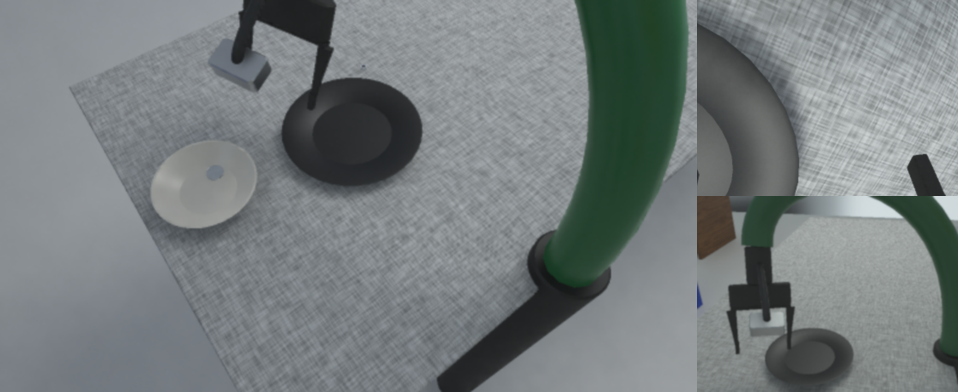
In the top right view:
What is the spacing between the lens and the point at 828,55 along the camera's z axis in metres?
0.164

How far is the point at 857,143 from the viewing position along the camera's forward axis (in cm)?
18.9

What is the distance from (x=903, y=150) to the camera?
0.201m

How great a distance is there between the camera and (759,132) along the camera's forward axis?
157mm

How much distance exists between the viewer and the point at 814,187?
19.3 cm

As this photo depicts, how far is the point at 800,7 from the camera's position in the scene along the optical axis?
0.496 ft
